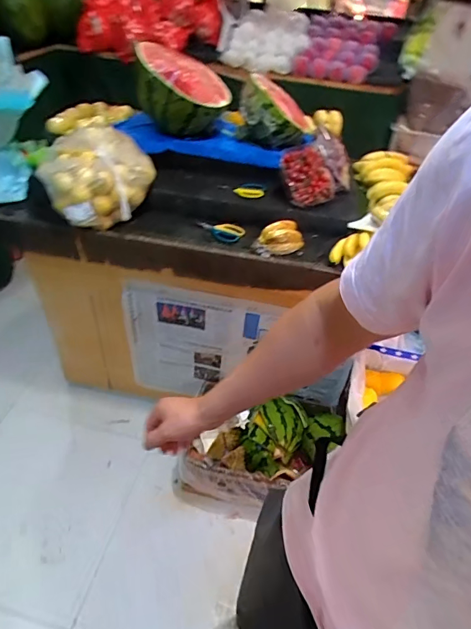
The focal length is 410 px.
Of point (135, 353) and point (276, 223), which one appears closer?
point (276, 223)

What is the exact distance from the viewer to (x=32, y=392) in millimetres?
1731

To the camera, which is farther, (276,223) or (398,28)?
(398,28)

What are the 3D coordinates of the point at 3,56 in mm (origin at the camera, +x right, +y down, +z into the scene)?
(-631, -700, 1104)

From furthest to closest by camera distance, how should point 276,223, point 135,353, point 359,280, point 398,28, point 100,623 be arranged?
point 398,28 > point 135,353 > point 100,623 > point 276,223 > point 359,280

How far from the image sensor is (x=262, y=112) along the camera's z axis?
1.101 m

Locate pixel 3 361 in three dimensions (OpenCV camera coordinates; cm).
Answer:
(-117.8, 23.7, 205.6)

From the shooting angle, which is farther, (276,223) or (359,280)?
(276,223)

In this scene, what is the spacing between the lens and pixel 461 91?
6.948 feet

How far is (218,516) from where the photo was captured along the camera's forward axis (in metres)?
1.388

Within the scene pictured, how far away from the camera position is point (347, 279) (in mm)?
365

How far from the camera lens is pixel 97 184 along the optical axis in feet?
3.360

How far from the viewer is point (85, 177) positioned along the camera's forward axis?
104.4 centimetres

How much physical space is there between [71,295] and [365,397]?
3.306ft

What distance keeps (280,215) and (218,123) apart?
39.0 centimetres

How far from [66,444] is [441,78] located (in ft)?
8.113

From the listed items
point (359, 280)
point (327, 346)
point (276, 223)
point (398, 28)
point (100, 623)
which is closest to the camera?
point (359, 280)

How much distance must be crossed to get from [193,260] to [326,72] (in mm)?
1592

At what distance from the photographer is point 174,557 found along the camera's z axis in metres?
1.306

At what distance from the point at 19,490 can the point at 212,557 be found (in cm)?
69.3

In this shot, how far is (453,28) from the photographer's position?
6.760 ft

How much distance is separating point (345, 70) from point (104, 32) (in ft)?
4.199

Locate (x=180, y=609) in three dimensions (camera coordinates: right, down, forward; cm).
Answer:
(-16.2, 87.3, 120.3)
